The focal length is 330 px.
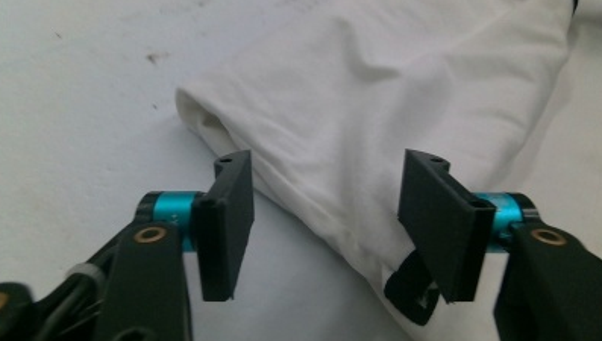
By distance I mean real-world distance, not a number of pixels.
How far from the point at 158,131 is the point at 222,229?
0.101 meters

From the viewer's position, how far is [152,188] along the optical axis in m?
0.136

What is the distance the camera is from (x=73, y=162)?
138mm

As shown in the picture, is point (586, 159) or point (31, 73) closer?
point (31, 73)

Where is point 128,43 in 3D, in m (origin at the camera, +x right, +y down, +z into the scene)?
(-0.105, -0.077, 0.198)

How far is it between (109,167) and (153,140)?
0.074ft

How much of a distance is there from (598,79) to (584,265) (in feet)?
0.912

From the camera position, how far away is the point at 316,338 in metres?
0.108

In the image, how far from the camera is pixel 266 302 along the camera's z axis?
4.47 inches

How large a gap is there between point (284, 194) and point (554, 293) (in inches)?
3.63

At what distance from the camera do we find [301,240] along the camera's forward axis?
131 mm

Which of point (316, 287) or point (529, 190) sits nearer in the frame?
point (316, 287)

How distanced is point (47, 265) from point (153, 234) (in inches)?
2.75

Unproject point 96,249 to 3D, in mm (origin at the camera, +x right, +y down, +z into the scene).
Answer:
(-73, 28, 116)

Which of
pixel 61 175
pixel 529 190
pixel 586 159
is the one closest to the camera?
pixel 61 175

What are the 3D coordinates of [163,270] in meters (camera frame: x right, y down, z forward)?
(-0.026, 0.019, 0.061)

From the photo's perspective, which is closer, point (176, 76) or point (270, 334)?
point (270, 334)

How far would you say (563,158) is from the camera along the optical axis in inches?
7.38

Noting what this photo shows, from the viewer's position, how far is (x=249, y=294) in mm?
114

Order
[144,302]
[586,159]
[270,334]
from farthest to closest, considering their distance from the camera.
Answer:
[586,159] → [270,334] → [144,302]

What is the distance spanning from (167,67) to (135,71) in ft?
0.056

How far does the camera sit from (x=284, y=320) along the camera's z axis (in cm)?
11.0

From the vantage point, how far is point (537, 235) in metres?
0.071
